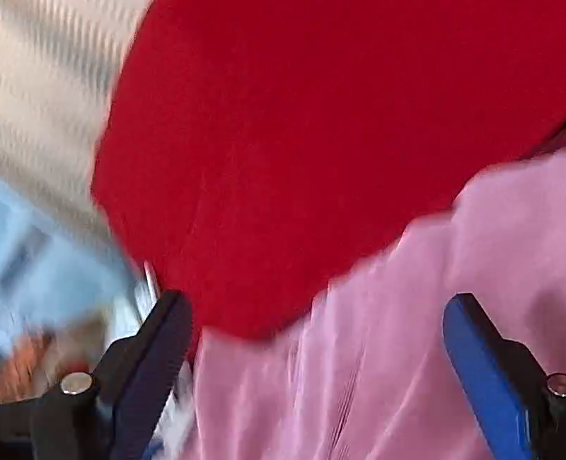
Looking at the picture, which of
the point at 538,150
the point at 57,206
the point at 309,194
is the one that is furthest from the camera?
the point at 57,206

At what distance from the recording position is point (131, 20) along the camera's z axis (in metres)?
0.871

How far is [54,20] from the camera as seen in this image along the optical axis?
0.901m

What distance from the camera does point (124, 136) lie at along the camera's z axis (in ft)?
2.733

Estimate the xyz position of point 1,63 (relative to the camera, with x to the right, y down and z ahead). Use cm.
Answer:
(-85.5, -46.3, 102.7)

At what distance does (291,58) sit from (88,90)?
31.59 inches

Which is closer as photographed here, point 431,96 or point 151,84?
point 431,96

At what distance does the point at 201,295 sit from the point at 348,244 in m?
0.385

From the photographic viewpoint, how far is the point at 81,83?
1.027 metres

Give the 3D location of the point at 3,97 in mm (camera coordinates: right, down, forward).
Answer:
(-900, -387, 1122)

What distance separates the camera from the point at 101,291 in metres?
1.442

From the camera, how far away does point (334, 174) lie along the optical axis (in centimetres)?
47.5

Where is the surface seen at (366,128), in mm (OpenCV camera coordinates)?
(84, -102, 424)

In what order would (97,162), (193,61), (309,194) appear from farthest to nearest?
(97,162) > (193,61) > (309,194)

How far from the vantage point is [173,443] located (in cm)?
67.0

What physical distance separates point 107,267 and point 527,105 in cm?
147.5

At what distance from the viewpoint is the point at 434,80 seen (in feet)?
1.154

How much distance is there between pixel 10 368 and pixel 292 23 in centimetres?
100.1

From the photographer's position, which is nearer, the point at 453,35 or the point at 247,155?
the point at 453,35

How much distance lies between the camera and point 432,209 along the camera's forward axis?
15.60 inches

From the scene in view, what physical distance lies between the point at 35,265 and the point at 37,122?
0.496 meters

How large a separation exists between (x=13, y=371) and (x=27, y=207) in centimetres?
72.6

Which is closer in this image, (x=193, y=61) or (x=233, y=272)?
(x=193, y=61)
